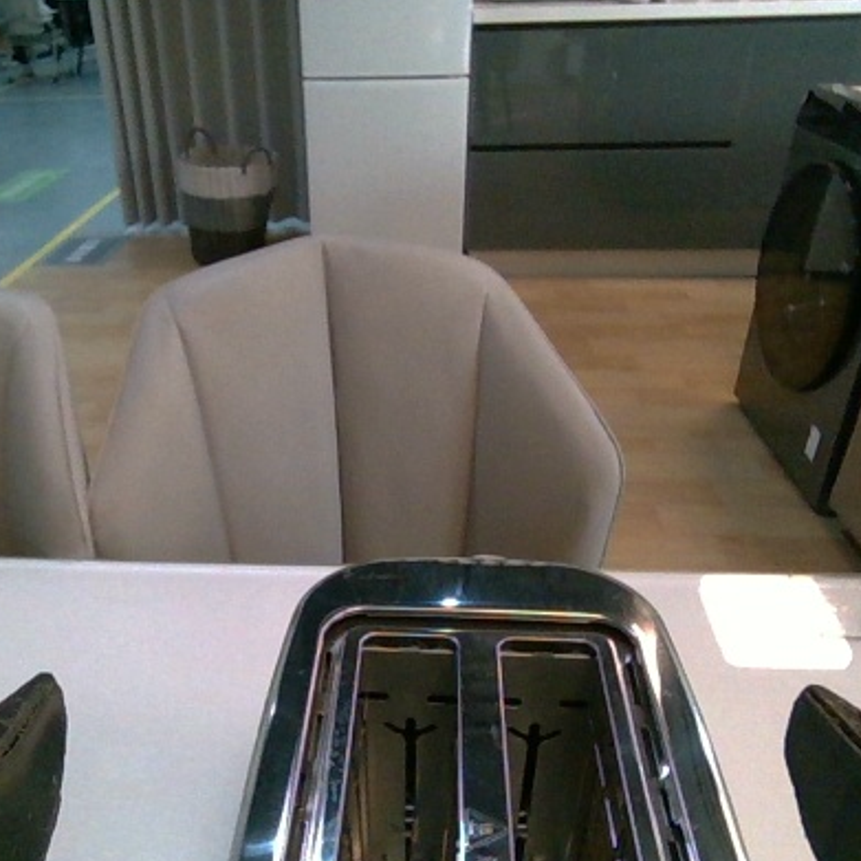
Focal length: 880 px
Operator: Could you tell me the side and height adjustment to line the gripper up with the toaster at (289, 859) (cm)? A rough figure will do.
Robot: Left: 3 cm, down: 15 cm.
Operator: Give the along-axis distance from the fingertip plane to the toaster at (289, 859). Give it in cm. A rough figure will do.
Robot: Approximately 10 cm.
